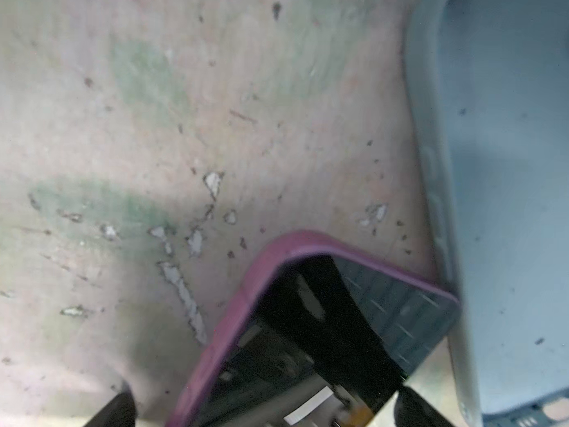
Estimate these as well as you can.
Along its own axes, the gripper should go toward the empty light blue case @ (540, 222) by 8.8 centimetres right and 5.5 centimetres up.
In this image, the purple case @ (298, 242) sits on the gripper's right.
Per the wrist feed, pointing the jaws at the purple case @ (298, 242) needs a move up.
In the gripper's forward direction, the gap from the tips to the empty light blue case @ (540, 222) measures 1.7 centimetres.
